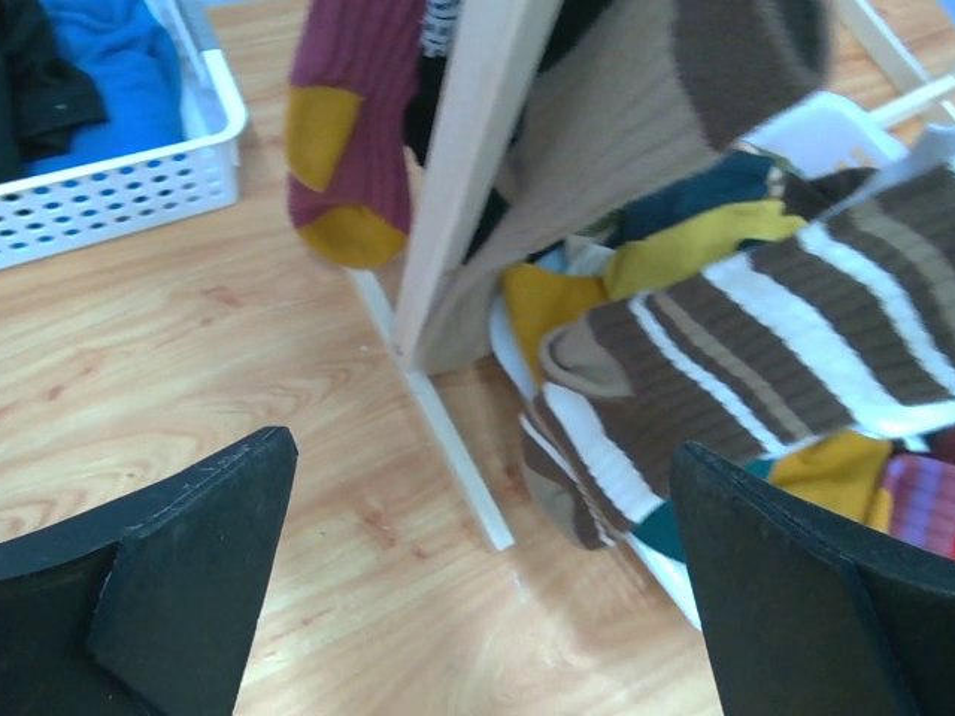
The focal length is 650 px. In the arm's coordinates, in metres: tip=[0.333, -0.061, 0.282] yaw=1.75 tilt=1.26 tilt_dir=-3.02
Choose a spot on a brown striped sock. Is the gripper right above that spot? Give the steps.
Brown striped sock: at (924, 302)
Spot straight below the gripper: (400, 555)
Error right in the picture ≈ 0.101 m
Error up in the picture ≈ 0.034 m
Picture right, in the arm's axes = (cos(yaw), sin(yaw)) = (cos(1.75), sin(1.75)) = (-0.178, 0.984)
Picture up, in the arm's axes = (-sin(yaw), cos(yaw)) = (-0.984, -0.178)
Move = error right * picture right + error up * picture up = 0.101 * (-0.178, 0.984) + 0.034 * (-0.984, -0.178) = (-0.051, 0.093) m
Target = tip + move = (0.333, -0.061) + (-0.051, 0.093) = (0.282, 0.032) m
Length of the move = sqrt((-0.051)^2 + 0.093^2) = 0.106 m
Lined up (within 0.02 m)? 0.106 >= 0.02, so no
